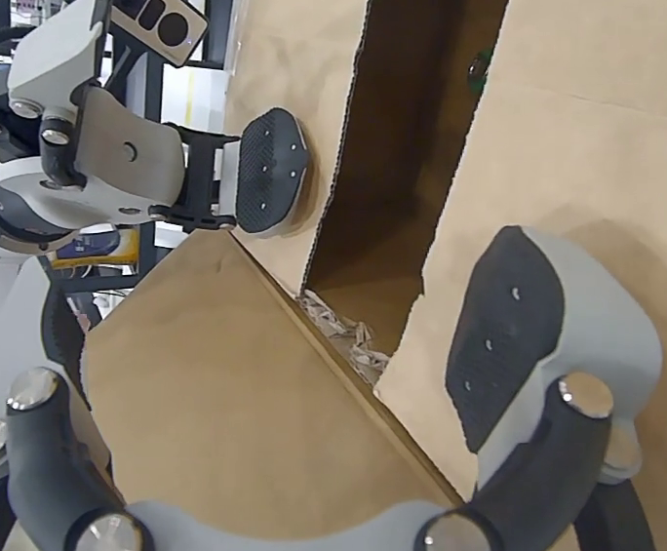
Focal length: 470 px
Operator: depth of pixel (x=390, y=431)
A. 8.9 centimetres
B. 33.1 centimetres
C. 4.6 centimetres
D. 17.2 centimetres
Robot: D
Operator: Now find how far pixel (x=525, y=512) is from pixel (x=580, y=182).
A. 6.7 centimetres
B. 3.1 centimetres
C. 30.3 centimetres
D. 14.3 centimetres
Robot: A
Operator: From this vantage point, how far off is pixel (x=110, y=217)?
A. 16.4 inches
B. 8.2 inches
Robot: B
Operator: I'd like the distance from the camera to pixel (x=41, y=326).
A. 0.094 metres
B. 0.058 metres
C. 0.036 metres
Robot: A
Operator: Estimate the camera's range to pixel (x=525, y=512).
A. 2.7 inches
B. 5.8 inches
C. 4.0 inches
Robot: A
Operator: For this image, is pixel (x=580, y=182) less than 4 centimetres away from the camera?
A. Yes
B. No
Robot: B
